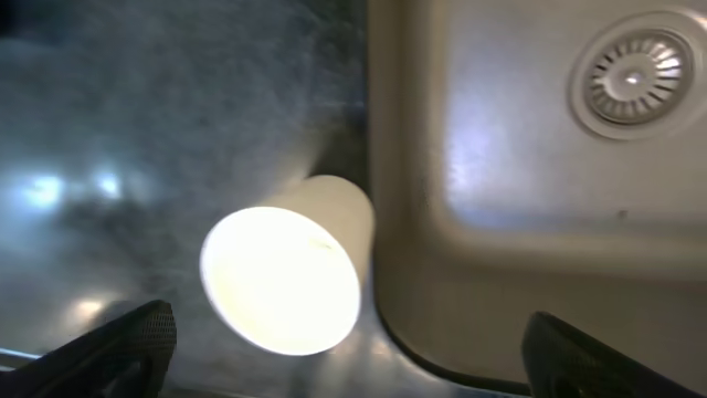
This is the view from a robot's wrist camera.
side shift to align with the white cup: left 4.6cm
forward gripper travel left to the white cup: 6.7cm
